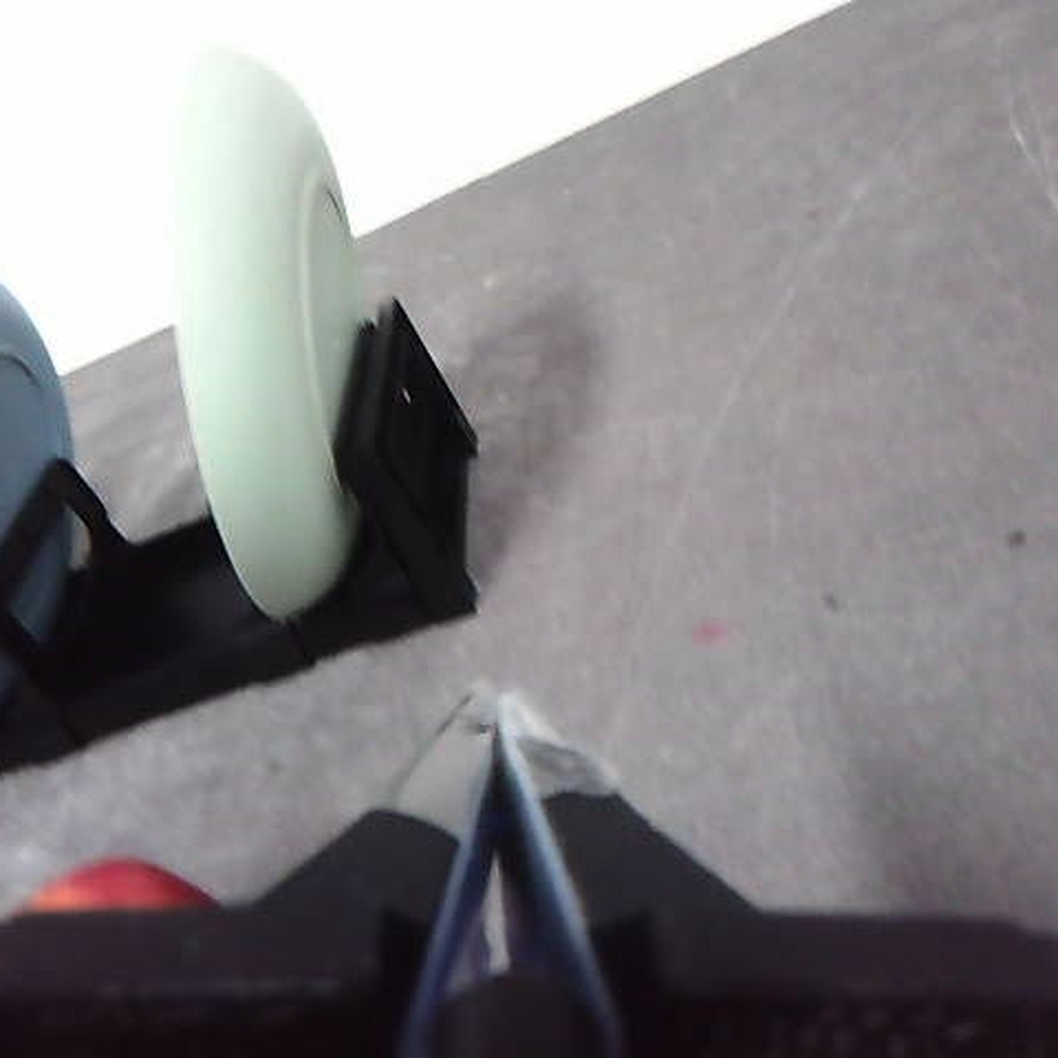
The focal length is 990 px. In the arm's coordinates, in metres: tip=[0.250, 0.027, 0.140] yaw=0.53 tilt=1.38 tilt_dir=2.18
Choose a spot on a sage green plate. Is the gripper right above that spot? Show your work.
Sage green plate: at (272, 331)
Where the gripper would land: below the picture
Error right in the picture ≈ -0.066 m
Error up in the picture ≈ 0.176 m
Picture right, in the arm's axes = (cos(yaw), sin(yaw)) = (cos(0.53), sin(0.53)) = (0.863, 0.506)
Picture up, in the arm's axes = (-sin(yaw), cos(yaw)) = (-0.506, 0.863)
Move = error right × picture right + error up × picture up = -0.066 × (0.863, 0.506) + 0.176 × (-0.506, 0.863) = (-0.146, 0.118) m
Goal = tip + move = (0.250, 0.027) + (-0.146, 0.118) = (0.104, 0.145) m
Distance to move = √((-0.146)² + 0.118²) = 0.188 m
Lined up (within 0.02 m)? 0.188 ≥ 0.02, so no
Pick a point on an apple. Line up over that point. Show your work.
Apple: at (117, 889)
Where the gripper would land: below the picture
Error right in the picture ≈ -0.130 m
Error up in the picture ≈ 0.059 m
Picture right, in the arm's axes = (cos(yaw), sin(yaw)) = (cos(0.53), sin(0.53)) = (0.863, 0.506)
Picture up, in the arm's axes = (-sin(yaw), cos(yaw)) = (-0.506, 0.863)
Move = error right × picture right + error up × picture up = -0.130 × (0.863, 0.506) + 0.059 × (-0.506, 0.863) = (-0.142, -0.015) m
Goal = tip + move = (0.250, 0.027) + (-0.142, -0.015) = (0.108, 0.012) m
Distance to move = √((-0.142)² + (-0.015)²) = 0.143 m
Already lined up (within 0.02 m)? 0.143 ≥ 0.02, so no
